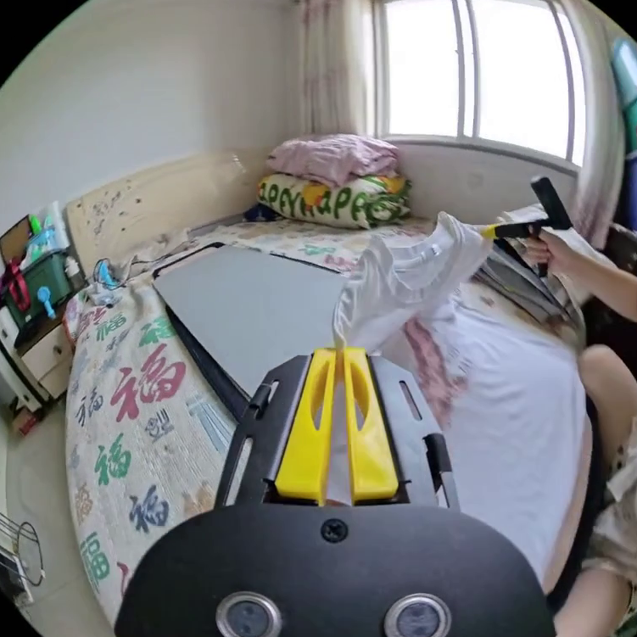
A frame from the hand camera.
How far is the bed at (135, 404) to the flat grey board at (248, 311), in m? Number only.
0.392
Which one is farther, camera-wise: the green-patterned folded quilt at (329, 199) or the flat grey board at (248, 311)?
green-patterned folded quilt
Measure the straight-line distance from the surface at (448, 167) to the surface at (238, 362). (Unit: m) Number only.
1.698
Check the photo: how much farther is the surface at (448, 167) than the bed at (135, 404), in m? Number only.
0.820
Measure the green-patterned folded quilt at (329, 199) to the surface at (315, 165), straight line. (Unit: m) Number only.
0.256
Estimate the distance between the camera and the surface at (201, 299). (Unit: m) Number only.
0.789
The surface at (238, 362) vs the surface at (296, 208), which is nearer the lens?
surface at (238, 362)
